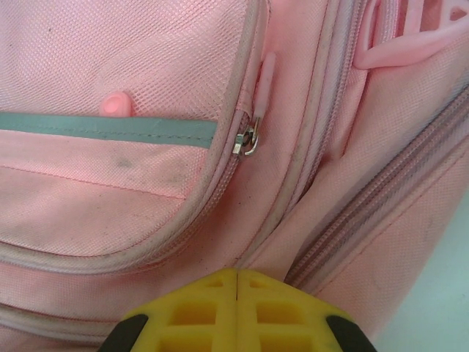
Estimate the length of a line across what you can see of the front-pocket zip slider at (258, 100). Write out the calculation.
Actual size ~ 3.8 cm
Opposite edges: (243, 154), (272, 52)
Size in the image = sqrt((272 - 243)**2 + (154 - 52)**2) = 106 px
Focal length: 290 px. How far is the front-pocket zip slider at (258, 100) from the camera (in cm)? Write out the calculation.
Distance = focal length * actual size / size in the image = 290 * 3.8 / 106 = 10.4 cm
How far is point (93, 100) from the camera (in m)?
0.123
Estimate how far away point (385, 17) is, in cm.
10.0
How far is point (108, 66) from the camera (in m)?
0.123
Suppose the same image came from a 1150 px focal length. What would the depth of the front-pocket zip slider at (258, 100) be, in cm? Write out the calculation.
Distance = focal length * actual size / size in the image = 1150 * 3.8 / 106 = 41.2 cm
